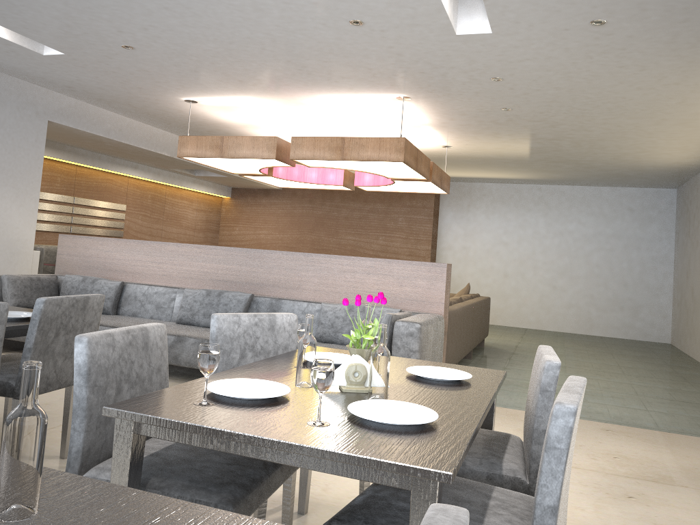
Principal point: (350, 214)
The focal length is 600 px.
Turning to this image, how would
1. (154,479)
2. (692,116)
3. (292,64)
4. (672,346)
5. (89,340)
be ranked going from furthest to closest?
1. (672,346)
2. (692,116)
3. (292,64)
4. (89,340)
5. (154,479)

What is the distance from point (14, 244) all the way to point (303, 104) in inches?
126

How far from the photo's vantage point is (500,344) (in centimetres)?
791

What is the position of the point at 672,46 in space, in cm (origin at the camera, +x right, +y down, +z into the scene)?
(207, -108, 386)

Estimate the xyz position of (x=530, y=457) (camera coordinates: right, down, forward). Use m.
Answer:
(0.50, 0.67, 1.67)

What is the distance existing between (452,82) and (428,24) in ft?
4.07

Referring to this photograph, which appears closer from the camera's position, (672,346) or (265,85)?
(265,85)

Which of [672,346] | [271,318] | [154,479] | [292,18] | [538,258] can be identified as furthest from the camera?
[538,258]

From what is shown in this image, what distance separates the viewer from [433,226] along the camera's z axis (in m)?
10.6

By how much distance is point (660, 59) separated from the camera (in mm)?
4124

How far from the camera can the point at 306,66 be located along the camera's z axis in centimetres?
487

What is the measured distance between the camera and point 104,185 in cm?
893

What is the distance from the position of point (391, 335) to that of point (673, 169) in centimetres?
605

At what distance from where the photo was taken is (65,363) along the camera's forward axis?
2468 mm

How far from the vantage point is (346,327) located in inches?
176

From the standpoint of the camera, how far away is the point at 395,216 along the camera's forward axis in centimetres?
1084

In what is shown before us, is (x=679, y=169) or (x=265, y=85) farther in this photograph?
(x=679, y=169)

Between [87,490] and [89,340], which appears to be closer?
[87,490]

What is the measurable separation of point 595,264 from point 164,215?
7326mm

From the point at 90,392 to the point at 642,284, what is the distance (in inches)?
394

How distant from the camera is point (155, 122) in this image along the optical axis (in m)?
7.60

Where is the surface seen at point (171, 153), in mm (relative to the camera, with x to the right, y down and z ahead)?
(-2450, -846, 8316)

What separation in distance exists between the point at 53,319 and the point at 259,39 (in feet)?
8.59
